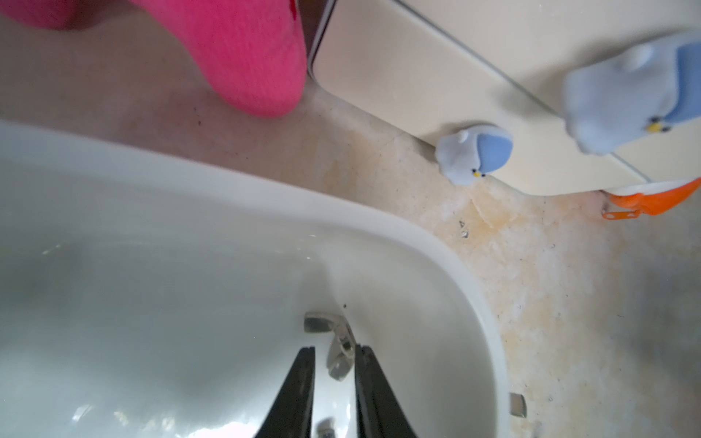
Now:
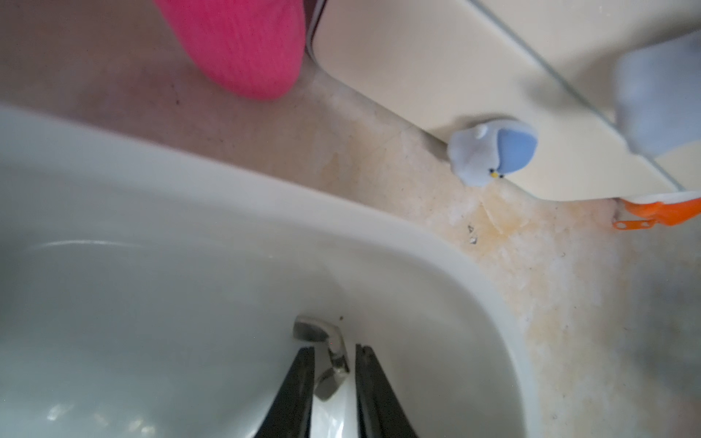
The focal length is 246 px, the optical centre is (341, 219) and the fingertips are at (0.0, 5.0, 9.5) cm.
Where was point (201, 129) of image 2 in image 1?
[219, 144]
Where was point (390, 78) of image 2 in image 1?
[382, 90]
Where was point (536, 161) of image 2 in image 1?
[513, 161]
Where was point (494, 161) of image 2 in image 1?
[475, 162]
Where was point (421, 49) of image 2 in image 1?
[405, 69]
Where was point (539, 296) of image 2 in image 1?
[530, 285]
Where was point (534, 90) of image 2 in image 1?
[505, 100]
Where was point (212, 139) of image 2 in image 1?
[229, 152]
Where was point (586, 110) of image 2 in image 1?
[552, 115]
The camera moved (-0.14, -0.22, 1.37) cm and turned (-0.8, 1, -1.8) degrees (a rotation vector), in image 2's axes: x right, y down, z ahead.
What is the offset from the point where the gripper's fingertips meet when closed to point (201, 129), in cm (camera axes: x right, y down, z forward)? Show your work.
Match in image 1: (219, 144)
Lens distortion: small
Without the rotation = (219, 144) rotated by (0.8, -1, 1.8) degrees = (216, 136)
Disparity in x = 216 - 201 = 15 px
Pixels from centre = 216 - 341 = -125 px
Depth = (focal length × move right - pixels from centre × move ahead) / disparity = (246 × (-0.14) - (-125) × 1.37) / 15 = (-34.44 - (-171.25)) / 15 = 136.81 / 15 = 9.1 cm
Right of the camera ≈ -5.2 cm
Down from the camera ≈ -3.1 cm
Offset = (right, down, depth) - fingertips = (-5.2, -3.1, 9.1) - (0.0, 5.0, 9.5) = (-5.2, -8.1, -0.4) cm
Between the fingers? no
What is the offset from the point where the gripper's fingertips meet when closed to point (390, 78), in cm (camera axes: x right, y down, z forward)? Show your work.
Match in image 1: (382, 90)
Lens distortion: small
Without the rotation = (382, 90) rotated by (0.8, -1, 1.8) degrees = (382, 87)
Disparity in y = 87 - 78 = 9 px, too small to triangulate
Estimated depth ≈ 9.5 cm
Right of the camera ≈ 1.9 cm
Down from the camera ≈ -5.2 cm
Offset = (right, down, depth) - fingertips = (1.9, -5.2, 9.5) - (0.0, 5.0, 9.5) = (1.9, -10.2, 0.0) cm
Between the fingers? no
